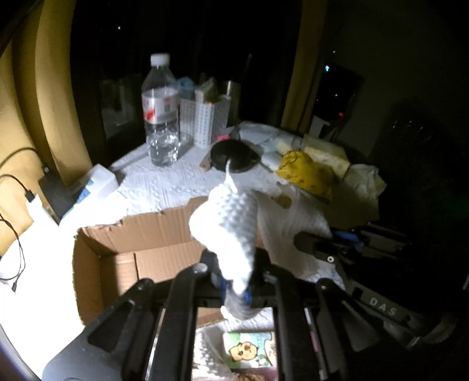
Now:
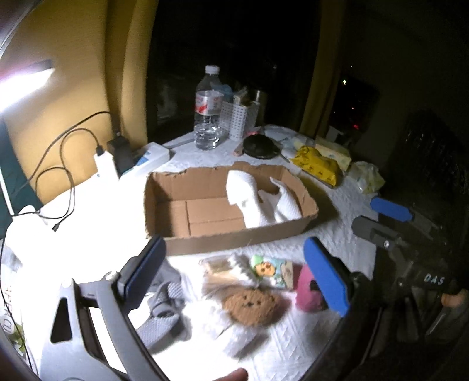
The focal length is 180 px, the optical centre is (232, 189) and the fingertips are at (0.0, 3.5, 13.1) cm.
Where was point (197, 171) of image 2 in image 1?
[138, 218]
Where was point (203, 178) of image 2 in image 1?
[149, 225]
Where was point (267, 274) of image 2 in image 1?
[246, 357]
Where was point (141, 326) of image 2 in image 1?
out of view
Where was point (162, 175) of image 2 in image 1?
[95, 229]
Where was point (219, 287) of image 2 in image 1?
out of view
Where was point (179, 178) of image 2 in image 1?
[116, 231]
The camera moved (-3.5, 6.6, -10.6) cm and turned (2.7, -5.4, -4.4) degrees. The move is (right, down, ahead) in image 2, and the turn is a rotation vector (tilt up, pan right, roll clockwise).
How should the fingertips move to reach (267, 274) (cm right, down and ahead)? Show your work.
Match in image 1: (246, 357)
Lens distortion: too large to triangulate
Depth ~ 22.1 cm
Right of the camera ~ 4.7 cm
Down from the camera ~ 11.5 cm
Offset = (right, down, depth) - fingertips = (4.7, 11.5, 22.1) - (0.0, 3.5, 13.1) = (4.7, 8.0, 9.0) cm
Would the fingertips close on that exact spot? no
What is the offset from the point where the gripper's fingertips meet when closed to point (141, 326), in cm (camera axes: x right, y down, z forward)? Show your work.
Match in image 1: out of view, so can't triangulate
Depth ~ 14.2 cm
Right of the camera ~ -10.6 cm
Down from the camera ~ 15.9 cm
Offset = (right, down, depth) - fingertips = (-10.6, 15.9, 14.2) - (0.0, 3.5, 13.1) = (-10.6, 12.4, 1.1) cm
Would the fingertips close on that exact spot? no
